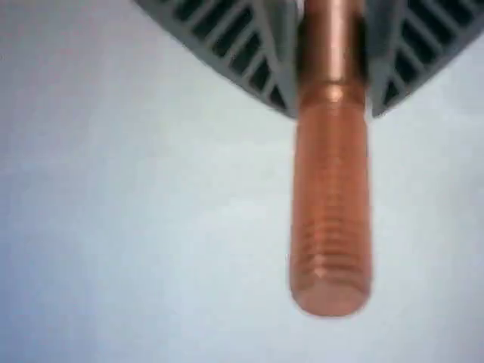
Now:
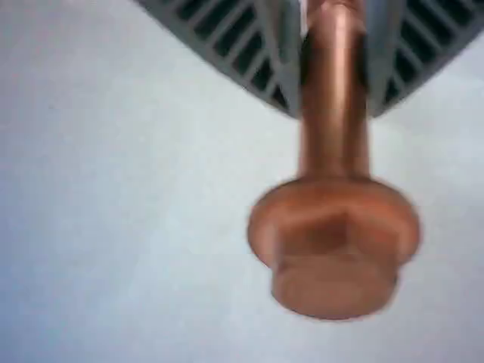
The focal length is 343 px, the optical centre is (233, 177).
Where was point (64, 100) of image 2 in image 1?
out of view
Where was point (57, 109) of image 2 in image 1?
out of view
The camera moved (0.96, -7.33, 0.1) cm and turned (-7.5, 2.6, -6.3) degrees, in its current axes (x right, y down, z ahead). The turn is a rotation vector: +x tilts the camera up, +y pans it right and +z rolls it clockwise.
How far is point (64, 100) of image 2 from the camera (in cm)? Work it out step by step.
Same point in image 1: out of view, so can't triangulate
Depth ≈ 11.7 cm
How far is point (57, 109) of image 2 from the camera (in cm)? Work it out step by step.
Same point in image 1: out of view, so can't triangulate
Depth ≈ 11.9 cm
